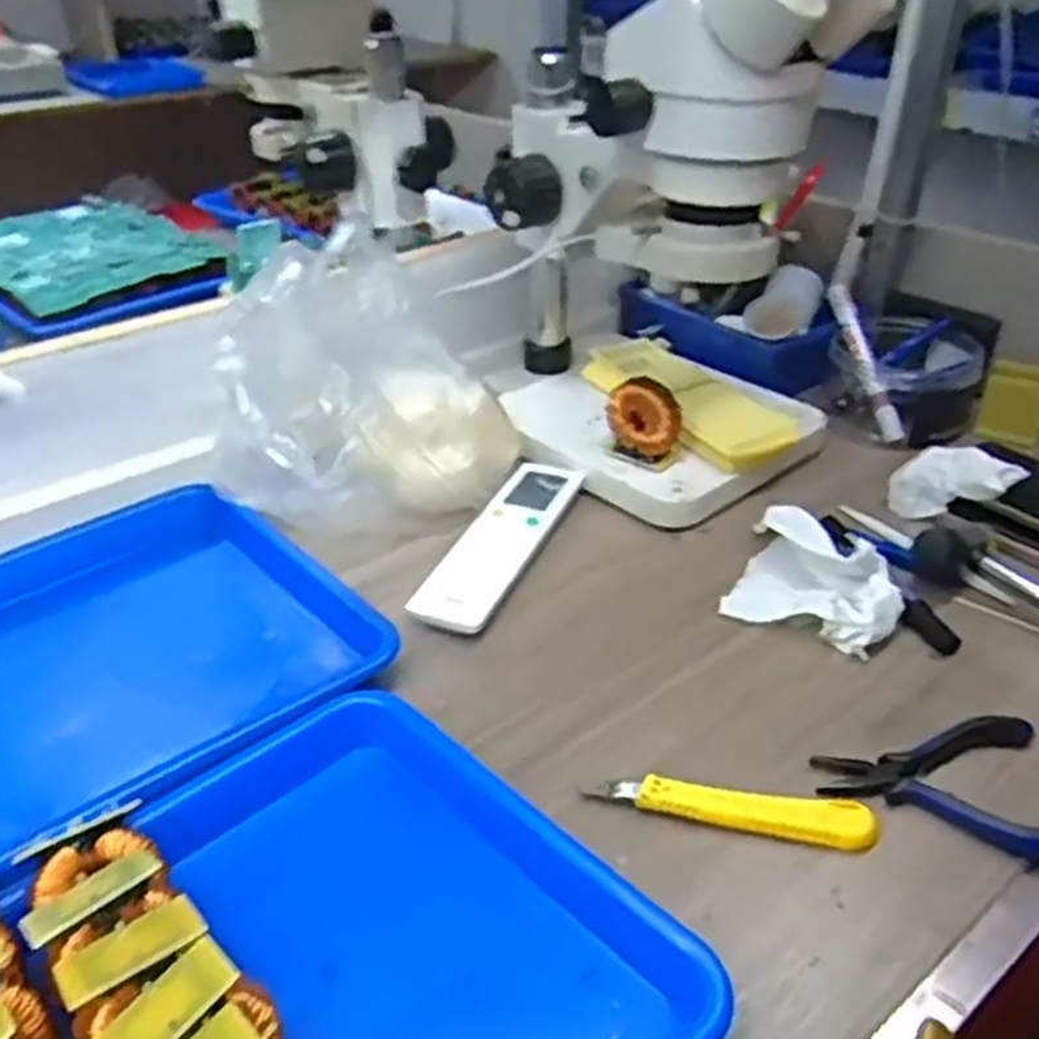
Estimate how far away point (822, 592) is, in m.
0.582
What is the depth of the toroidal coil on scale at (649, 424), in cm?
69.2
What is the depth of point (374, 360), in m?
0.578
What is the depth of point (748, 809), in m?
0.463
